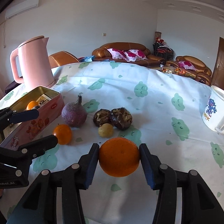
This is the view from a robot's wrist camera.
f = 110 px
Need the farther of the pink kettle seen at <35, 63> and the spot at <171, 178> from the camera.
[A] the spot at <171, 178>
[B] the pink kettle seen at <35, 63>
B
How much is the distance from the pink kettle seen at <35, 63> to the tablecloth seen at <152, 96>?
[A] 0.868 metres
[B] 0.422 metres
B
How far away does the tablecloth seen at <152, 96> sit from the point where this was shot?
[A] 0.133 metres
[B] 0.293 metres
B
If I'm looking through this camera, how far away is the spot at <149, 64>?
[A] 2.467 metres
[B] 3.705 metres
A
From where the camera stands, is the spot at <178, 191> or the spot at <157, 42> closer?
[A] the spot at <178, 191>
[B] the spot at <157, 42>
A
